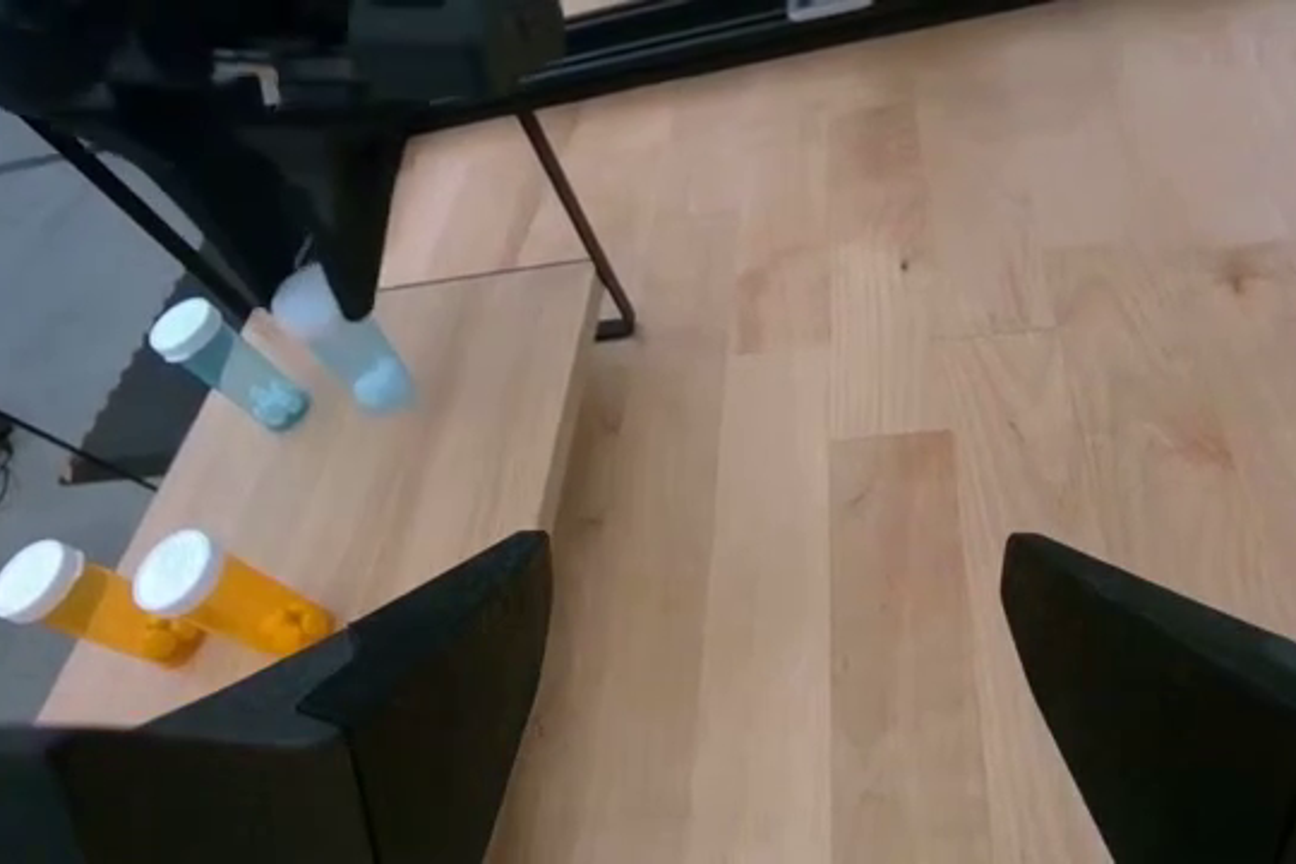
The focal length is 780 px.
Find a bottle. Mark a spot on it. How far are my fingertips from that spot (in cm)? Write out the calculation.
Where the fingertips would meet: at (776, 575), depth ≈ 11.0 cm
Bottle: at (195, 339), depth ≈ 29.7 cm
Forward = object depth − fingertip depth = 29.7 − 11.0 = 18.7 cm
Right of the fingertips ≈ -20.7 cm
Down from the fingertips ≈ -5.8 cm
Straight-line distance = √(forward² + right² + down²) = √(18.7² + (-20.7)² + (-5.8)²) = 28.5 cm
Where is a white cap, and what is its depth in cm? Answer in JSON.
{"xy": [39, 574], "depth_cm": 24.3}
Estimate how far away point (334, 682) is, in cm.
6.4
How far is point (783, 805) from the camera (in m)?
0.246
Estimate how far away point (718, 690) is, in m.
0.273
